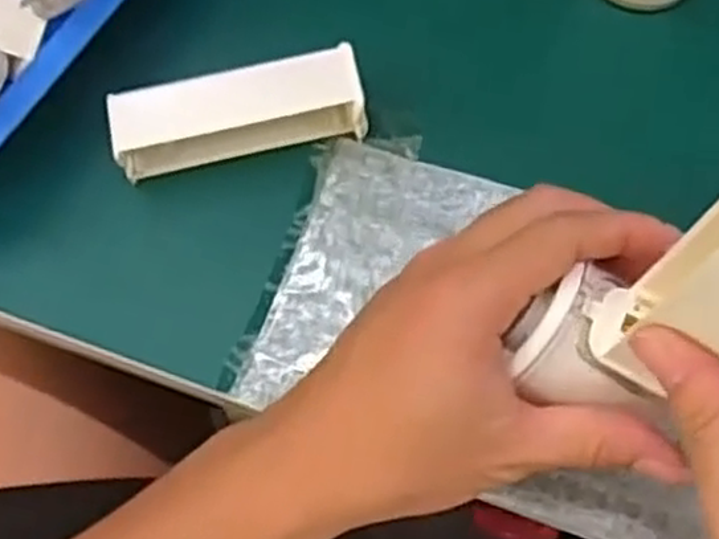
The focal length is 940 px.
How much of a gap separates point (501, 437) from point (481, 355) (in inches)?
1.14

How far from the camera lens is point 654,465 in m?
0.294

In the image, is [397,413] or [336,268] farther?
[336,268]

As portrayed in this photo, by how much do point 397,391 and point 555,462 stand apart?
2.19 inches

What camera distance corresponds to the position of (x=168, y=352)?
0.411 meters

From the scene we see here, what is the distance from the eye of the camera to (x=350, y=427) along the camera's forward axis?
11.99 inches

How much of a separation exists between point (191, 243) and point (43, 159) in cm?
7.3

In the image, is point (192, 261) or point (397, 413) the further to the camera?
point (192, 261)

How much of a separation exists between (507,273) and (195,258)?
0.163 meters

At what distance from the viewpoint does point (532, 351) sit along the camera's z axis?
0.996ft

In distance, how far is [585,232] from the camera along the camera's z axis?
29.8 centimetres

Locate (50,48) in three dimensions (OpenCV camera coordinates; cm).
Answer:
(-12.8, -9.3, 39.7)

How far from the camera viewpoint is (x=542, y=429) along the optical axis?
0.986ft

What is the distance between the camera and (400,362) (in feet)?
0.984

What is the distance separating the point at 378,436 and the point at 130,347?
0.153 metres

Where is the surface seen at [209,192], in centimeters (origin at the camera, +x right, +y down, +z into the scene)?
(-6.4, -3.4, 41.0)

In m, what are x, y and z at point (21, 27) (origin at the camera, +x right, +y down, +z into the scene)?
(-0.139, -0.101, 0.395)

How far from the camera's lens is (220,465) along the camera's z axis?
31.9 centimetres

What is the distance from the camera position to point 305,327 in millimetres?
382

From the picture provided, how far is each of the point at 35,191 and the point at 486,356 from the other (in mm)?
222
